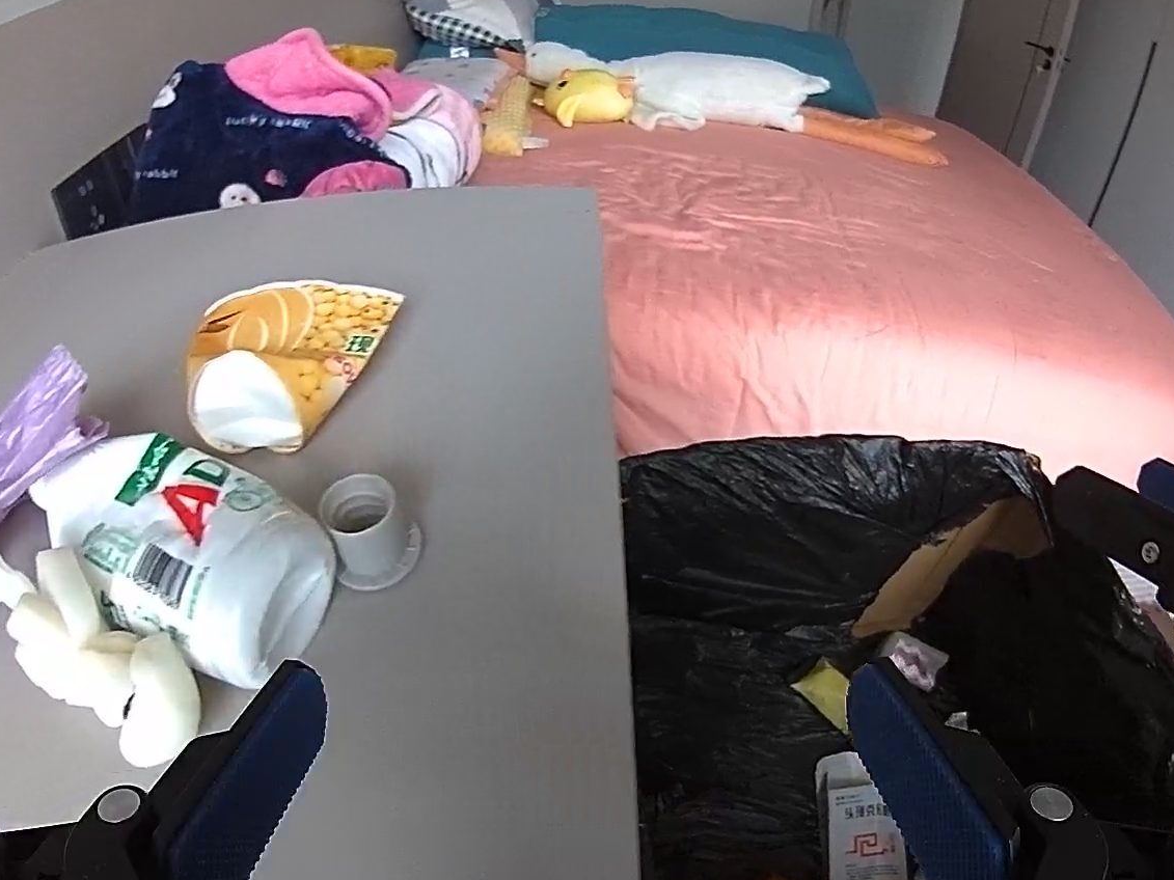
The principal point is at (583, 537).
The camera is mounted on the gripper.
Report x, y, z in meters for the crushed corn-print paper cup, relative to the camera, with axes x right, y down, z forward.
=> [-0.107, -0.050, 0.206]
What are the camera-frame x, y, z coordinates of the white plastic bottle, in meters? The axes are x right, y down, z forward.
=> [-0.105, 0.013, 0.152]
